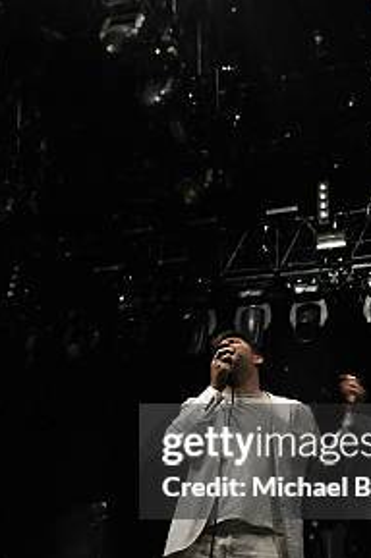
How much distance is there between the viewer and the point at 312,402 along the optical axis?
8725mm

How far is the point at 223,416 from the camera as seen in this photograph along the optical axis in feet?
12.4

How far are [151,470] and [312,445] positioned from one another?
5.28m

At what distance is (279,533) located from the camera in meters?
3.49

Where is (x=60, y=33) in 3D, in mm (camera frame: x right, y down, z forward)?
(-700, -1381, 6957)

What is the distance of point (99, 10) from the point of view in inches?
266

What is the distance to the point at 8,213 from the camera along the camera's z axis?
25.7 feet

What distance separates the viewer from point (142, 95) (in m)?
6.89

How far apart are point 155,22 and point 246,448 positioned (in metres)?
3.40

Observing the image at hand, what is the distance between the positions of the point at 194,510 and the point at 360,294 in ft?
15.2

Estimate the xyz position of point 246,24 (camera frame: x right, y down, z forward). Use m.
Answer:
(0.34, -1.42, 6.84)

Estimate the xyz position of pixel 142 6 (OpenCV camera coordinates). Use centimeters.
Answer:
(-22, -140, 631)

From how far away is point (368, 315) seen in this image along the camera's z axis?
7.86 meters

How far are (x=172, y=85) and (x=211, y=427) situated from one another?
11.3 feet

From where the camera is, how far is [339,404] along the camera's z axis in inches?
331

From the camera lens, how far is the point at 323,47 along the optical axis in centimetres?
703
